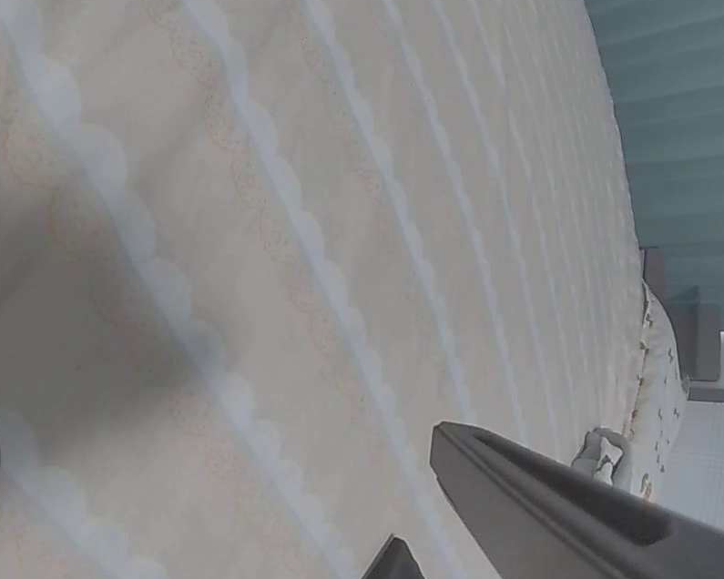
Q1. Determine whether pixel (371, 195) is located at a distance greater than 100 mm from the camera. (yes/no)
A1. Yes.

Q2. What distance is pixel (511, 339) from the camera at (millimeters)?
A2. 447

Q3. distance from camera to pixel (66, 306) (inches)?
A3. 5.2

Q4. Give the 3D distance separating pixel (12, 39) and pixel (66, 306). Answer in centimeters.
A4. 8.9

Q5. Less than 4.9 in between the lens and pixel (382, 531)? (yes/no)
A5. No.

